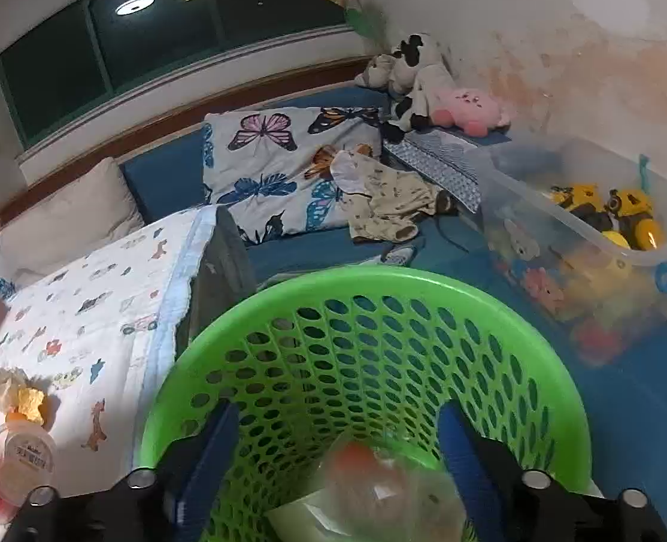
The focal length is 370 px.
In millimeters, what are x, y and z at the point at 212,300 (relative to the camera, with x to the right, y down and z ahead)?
(-141, 32, 413)

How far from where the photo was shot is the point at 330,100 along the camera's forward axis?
3.984ft

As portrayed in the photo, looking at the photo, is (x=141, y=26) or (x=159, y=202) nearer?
(x=159, y=202)

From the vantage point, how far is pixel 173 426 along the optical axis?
8.23 inches

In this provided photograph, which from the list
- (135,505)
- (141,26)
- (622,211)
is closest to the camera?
(135,505)

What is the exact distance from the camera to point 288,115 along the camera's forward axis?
113.0cm

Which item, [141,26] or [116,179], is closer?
[116,179]

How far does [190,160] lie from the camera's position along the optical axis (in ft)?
3.865

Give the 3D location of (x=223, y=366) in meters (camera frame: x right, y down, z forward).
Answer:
(-0.084, 0.071, 0.263)

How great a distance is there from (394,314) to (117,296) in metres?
0.329

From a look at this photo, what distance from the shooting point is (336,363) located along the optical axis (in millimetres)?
332

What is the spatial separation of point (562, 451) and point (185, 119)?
1.614 m

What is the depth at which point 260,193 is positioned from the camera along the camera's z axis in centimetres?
111.2

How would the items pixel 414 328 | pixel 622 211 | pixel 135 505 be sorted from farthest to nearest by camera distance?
pixel 622 211 > pixel 414 328 > pixel 135 505

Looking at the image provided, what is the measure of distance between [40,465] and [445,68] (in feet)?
4.211

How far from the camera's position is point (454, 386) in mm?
300

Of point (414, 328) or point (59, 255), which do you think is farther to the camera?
point (59, 255)

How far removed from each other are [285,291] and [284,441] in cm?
15.6

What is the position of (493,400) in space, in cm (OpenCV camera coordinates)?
(12.6, 10.0, 25.9)

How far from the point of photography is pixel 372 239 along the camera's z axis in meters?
0.944

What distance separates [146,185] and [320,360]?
114.5 centimetres

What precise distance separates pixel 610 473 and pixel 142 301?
0.634 meters

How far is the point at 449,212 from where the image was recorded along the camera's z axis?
3.182 ft
